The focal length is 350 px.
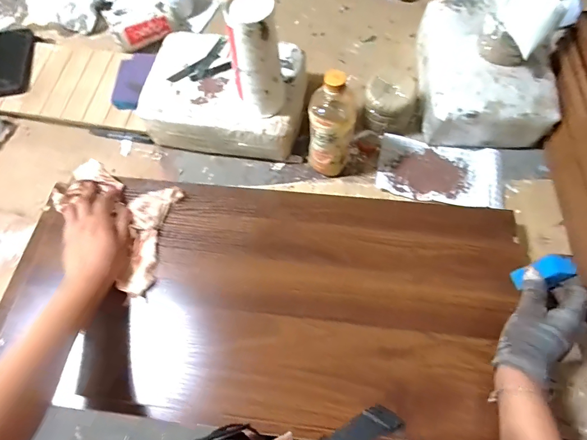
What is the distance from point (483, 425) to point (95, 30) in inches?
43.30

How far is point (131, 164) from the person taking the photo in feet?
2.311

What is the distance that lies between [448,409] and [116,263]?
49.8 cm

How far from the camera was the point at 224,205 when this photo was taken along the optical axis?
1.917 ft

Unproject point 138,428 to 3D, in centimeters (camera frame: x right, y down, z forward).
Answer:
(-57.1, 77.0, 130.3)

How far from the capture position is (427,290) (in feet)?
1.622

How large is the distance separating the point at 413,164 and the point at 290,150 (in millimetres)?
241

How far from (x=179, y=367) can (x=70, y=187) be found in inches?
13.37

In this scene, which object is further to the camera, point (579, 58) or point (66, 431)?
point (66, 431)

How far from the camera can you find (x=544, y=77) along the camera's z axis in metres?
0.645

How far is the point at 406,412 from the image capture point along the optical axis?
0.438 meters

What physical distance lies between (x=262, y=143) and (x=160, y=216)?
21.3 centimetres

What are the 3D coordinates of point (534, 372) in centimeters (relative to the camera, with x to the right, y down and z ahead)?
(26.8, 16.9, 39.2)

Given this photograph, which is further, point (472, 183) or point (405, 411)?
point (472, 183)

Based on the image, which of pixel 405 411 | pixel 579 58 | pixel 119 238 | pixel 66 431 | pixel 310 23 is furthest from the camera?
pixel 66 431

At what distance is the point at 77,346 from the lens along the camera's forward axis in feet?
1.536

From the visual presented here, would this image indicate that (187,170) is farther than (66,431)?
No

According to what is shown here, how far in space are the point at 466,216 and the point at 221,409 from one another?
455 mm

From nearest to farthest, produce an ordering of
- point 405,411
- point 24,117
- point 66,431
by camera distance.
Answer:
1. point 405,411
2. point 24,117
3. point 66,431

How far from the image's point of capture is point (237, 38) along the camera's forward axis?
1.540 ft

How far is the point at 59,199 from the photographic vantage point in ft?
1.852

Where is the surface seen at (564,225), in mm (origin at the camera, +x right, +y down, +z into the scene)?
(476, 10, 620)

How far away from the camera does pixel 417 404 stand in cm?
44.4
